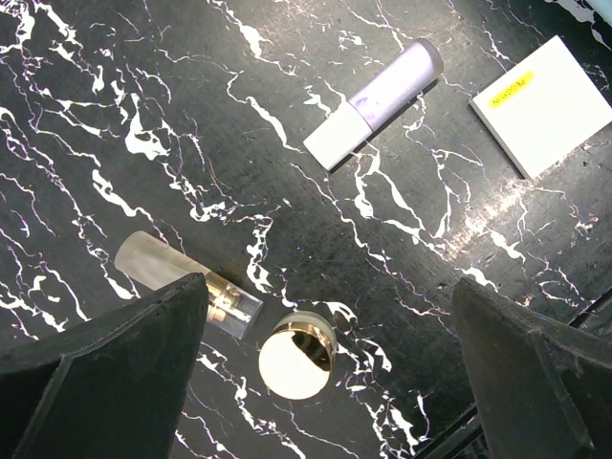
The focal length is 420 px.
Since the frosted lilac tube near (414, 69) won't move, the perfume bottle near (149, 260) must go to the right in the image to meet it.
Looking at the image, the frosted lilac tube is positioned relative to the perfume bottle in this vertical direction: up.
